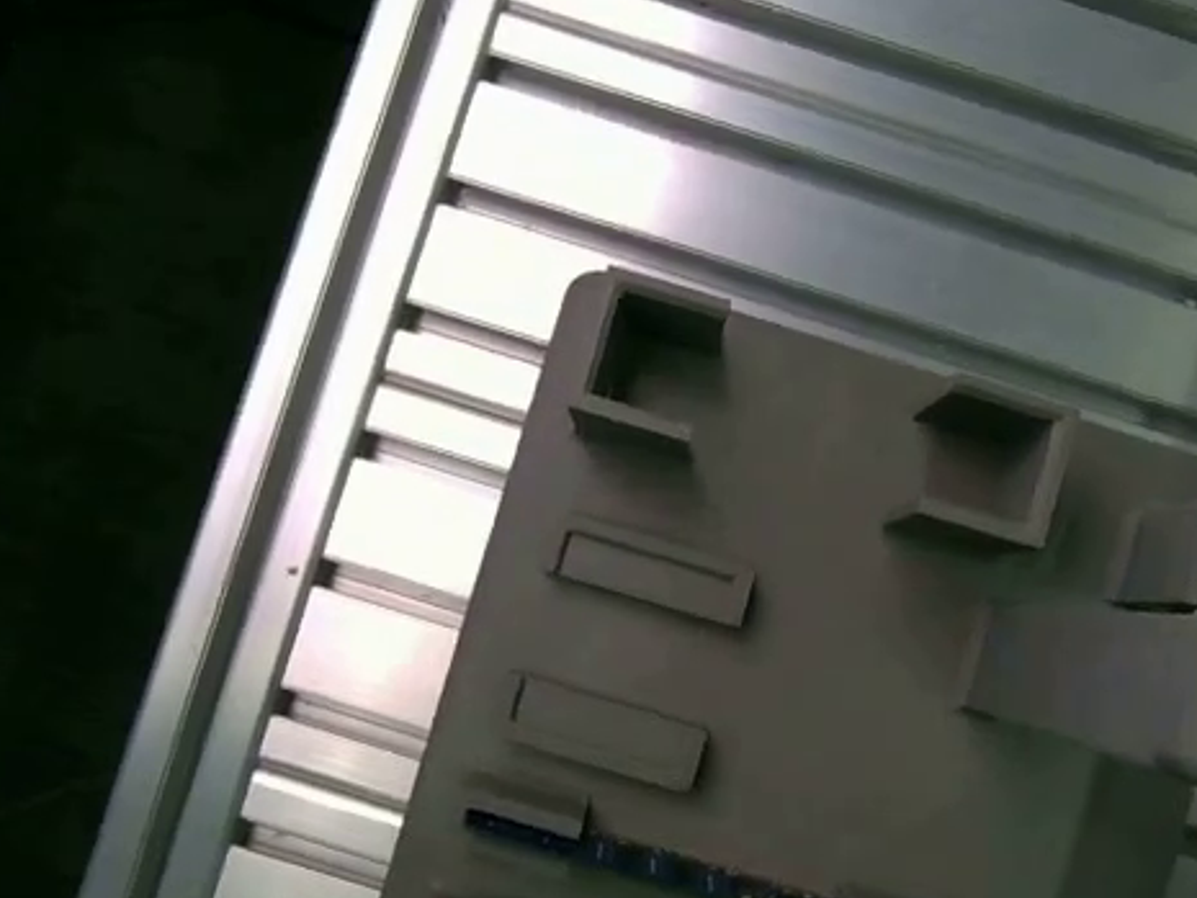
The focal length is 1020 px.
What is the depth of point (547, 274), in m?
0.30
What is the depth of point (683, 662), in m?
0.29
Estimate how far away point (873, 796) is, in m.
0.29
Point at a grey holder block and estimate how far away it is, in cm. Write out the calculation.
Position in the image: (1000, 443)
Edges: (967, 534), (1006, 390)
Span in pixels = √((1006 − 967)² + (534 − 390)²) = 149 px
Physical span ≈ 3.8 cm
Distance from the camera = focal length × physical span / span in pixels = 1020 × 3.8 / 149 = 26.0 cm
